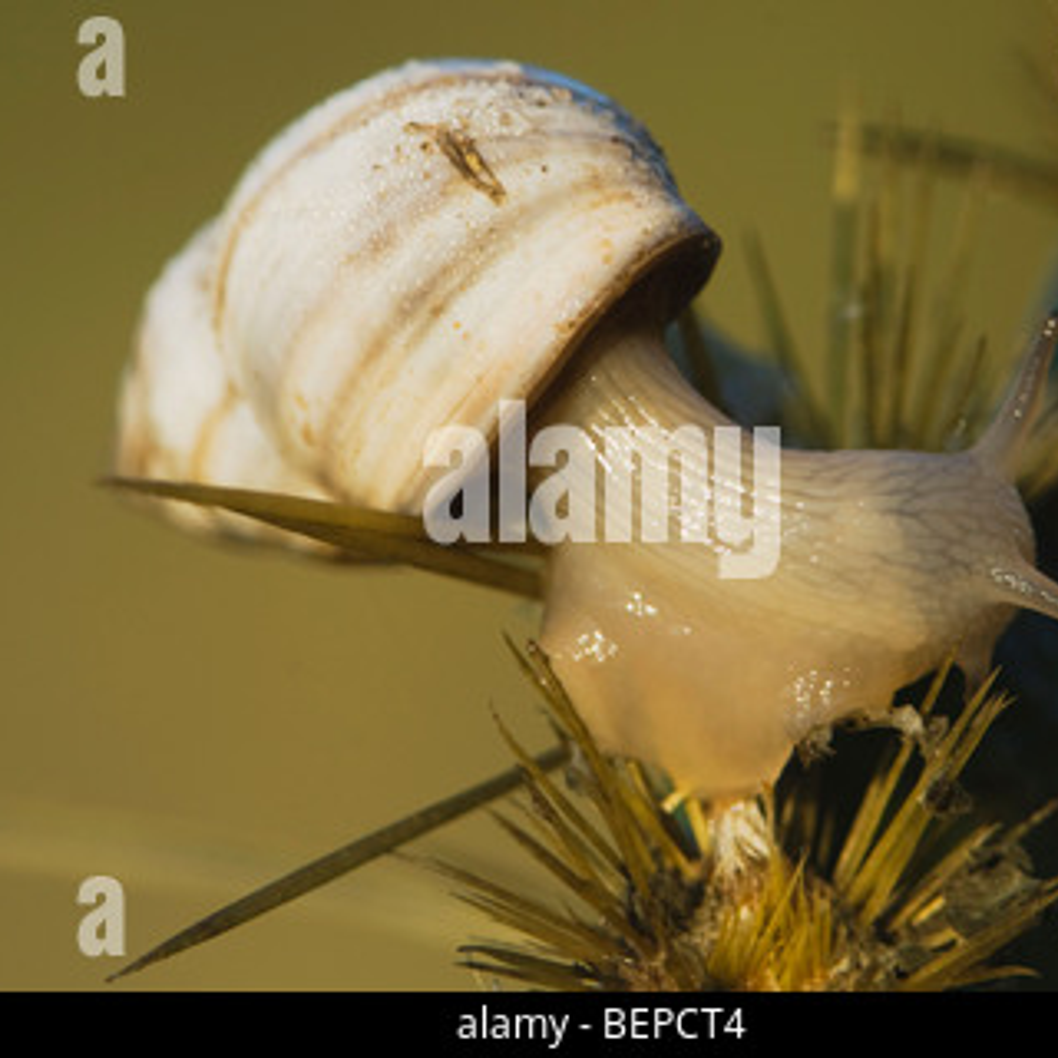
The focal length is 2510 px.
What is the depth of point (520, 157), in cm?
7.9
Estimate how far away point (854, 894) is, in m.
0.072
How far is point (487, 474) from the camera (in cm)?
8.0
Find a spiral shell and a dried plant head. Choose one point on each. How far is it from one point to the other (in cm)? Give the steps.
Spiral shell: pixel (398, 279), depth ≈ 7.8 cm
Dried plant head: pixel (758, 881), depth ≈ 7.2 cm
Offset across the image ≈ 2.1 cm
Depth offset = 7.8 - 7.2 = 0.6 cm
Total distance = √(offset across the image² + depth offset²) = √(2.1² + 0.6²) = 2.2 cm
